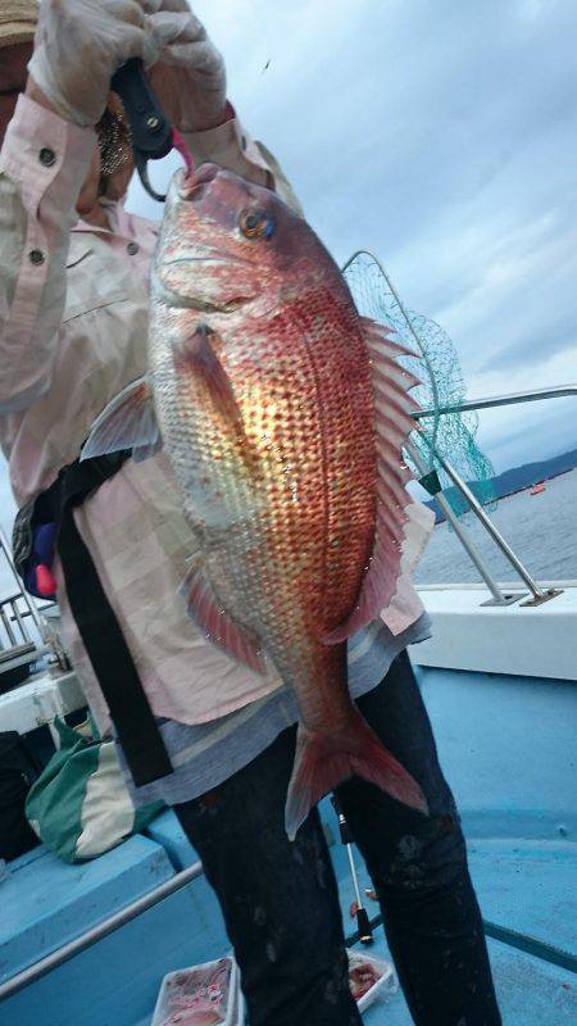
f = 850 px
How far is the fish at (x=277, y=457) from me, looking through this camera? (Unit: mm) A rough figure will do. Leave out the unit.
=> 769
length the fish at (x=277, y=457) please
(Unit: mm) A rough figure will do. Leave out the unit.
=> 587
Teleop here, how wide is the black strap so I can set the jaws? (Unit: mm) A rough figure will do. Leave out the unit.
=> 37
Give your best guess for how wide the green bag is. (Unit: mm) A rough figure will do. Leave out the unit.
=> 282
